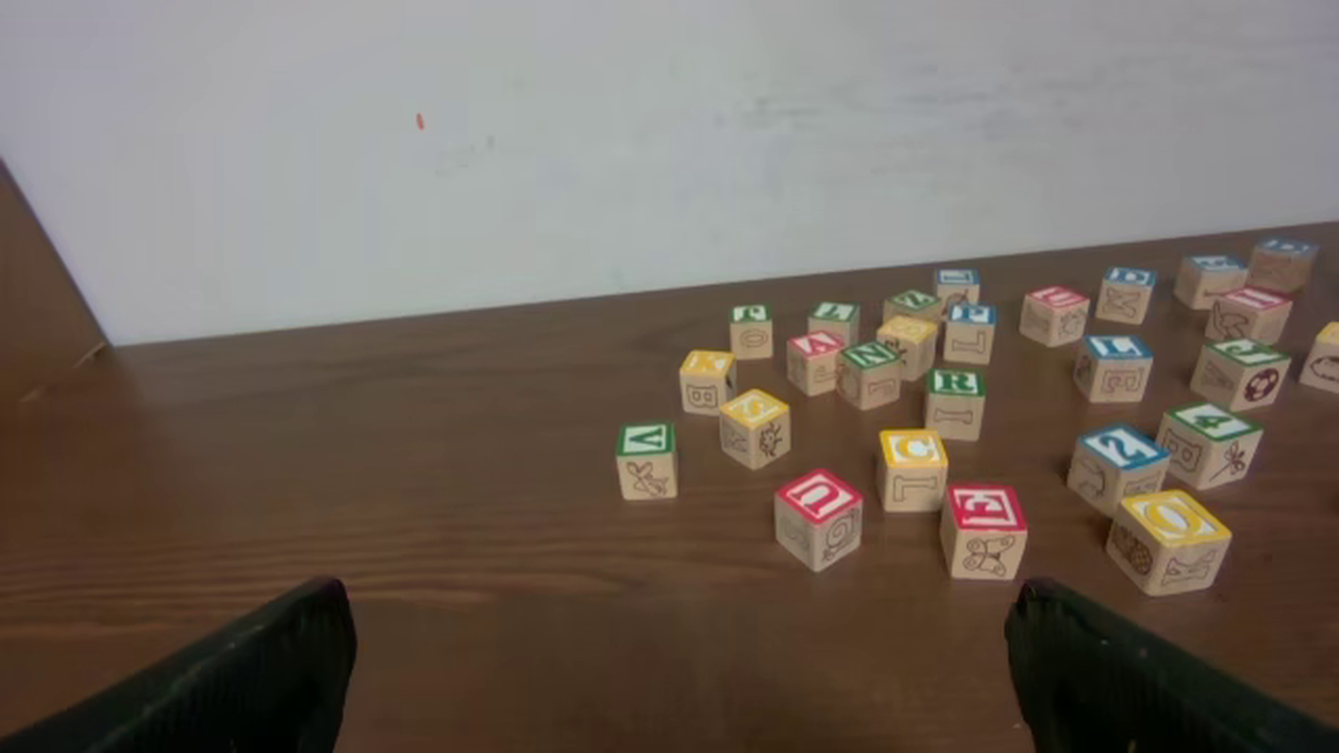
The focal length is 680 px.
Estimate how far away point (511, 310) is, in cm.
61.5
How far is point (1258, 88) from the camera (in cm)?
54.7
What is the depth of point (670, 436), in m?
0.370
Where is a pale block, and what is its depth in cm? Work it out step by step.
Pixel: (984, 526)
Edges: (981, 577), (985, 485)
Size in the image = √((985 − 981)² + (577 − 485)²) = 92 px
Real size ≈ 4.0 cm
Depth = focal length × real size ÷ size in the image = 680 × 4.0 ÷ 92 = 29.6 cm
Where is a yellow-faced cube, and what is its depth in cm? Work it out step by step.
Pixel: (1168, 540)
Edges: (1134, 580), (1199, 504)
Size in the image = √((1199 − 1134)² + (580 − 504)²) = 100 px
Real size ≈ 4.2 cm
Depth = focal length × real size ÷ size in the image = 680 × 4.2 ÷ 100 = 28.6 cm
